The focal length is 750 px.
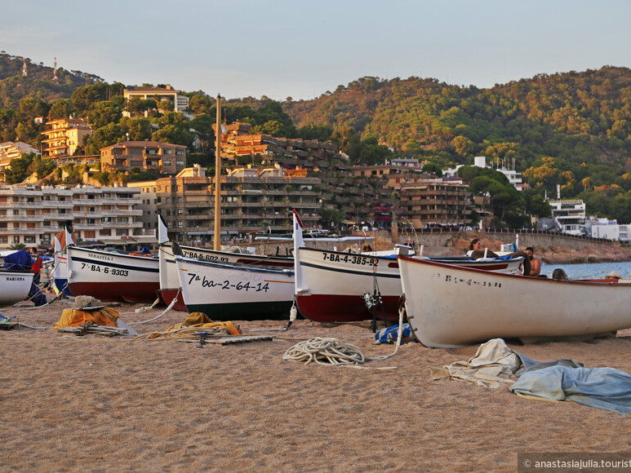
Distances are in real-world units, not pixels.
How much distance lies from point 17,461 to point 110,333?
24.6 feet

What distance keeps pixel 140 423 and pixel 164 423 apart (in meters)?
0.22

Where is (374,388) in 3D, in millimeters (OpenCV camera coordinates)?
(689, 1787, 8778)

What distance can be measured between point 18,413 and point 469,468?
14.2 ft

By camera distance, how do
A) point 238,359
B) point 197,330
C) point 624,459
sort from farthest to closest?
point 197,330 → point 238,359 → point 624,459

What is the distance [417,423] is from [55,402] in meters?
3.69

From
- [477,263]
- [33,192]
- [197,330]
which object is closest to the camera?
[197,330]

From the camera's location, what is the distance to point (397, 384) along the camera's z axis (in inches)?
355

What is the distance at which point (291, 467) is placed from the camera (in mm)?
5697

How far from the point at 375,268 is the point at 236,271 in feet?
10.9

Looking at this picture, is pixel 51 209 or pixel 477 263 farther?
pixel 51 209

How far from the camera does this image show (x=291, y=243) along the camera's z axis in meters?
64.2

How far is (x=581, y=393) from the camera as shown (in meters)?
8.10

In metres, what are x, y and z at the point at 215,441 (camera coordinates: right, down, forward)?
(-0.86, 1.76, 6.38)

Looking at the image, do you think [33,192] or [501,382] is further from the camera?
[33,192]

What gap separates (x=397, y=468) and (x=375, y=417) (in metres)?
1.72

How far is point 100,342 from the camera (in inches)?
470

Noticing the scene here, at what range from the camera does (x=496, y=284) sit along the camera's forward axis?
1144cm

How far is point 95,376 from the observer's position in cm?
912

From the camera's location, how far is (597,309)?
41.0ft

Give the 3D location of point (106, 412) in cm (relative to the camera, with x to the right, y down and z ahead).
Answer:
(-207, 174, 735)

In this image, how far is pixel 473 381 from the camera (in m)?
9.03

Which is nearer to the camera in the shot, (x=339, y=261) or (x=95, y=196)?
(x=339, y=261)
